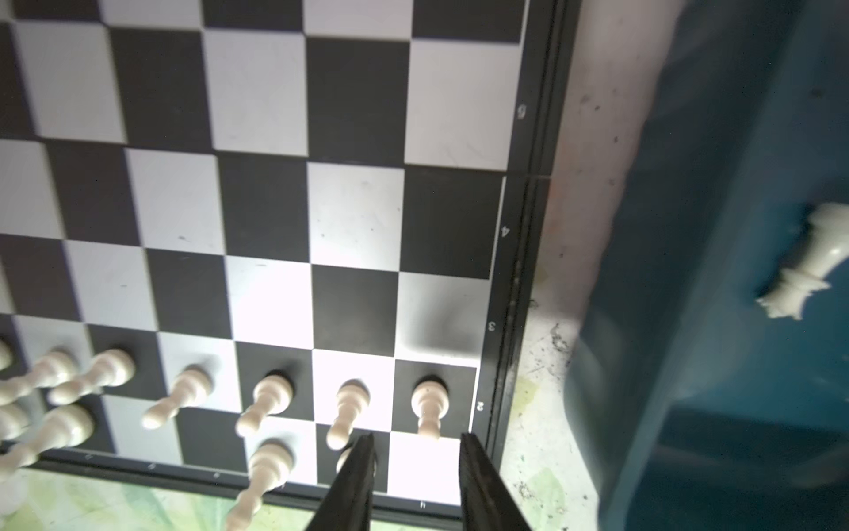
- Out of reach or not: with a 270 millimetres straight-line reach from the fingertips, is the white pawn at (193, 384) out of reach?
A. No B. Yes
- A
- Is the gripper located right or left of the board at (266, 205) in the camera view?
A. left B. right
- B
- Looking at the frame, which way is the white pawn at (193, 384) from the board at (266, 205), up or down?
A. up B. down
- B
